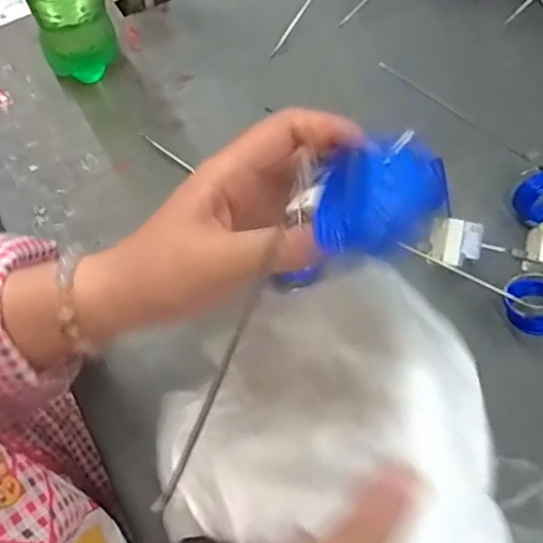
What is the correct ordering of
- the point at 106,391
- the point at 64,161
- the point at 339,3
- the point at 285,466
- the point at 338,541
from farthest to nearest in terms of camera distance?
the point at 339,3 > the point at 64,161 > the point at 106,391 > the point at 285,466 > the point at 338,541

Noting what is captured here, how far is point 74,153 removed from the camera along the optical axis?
1.634ft

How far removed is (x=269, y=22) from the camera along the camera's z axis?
55.6 centimetres

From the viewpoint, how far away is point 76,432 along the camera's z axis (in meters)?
0.52

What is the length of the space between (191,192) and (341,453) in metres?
0.13

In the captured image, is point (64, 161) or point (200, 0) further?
point (200, 0)

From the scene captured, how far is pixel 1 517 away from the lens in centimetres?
24.8

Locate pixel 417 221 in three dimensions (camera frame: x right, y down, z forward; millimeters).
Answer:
(112, -39, 471)

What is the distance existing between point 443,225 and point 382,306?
202mm

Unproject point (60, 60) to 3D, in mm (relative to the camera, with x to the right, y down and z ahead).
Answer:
(-180, -180, 499)

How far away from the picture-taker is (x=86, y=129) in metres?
0.51

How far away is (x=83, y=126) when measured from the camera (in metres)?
0.51

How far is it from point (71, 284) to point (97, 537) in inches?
5.41

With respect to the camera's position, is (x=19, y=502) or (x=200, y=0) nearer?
(x=19, y=502)

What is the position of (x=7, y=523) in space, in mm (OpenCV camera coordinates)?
(-109, 104, 248)

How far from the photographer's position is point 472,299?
47.4 cm

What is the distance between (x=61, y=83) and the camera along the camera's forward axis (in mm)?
511

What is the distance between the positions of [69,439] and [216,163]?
1.178 feet

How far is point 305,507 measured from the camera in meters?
0.27

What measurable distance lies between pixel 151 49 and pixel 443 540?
1.526ft

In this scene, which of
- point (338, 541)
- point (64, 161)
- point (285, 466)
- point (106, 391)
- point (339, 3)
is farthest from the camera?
point (339, 3)

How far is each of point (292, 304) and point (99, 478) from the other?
29.2 centimetres

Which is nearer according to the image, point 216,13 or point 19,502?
point 19,502
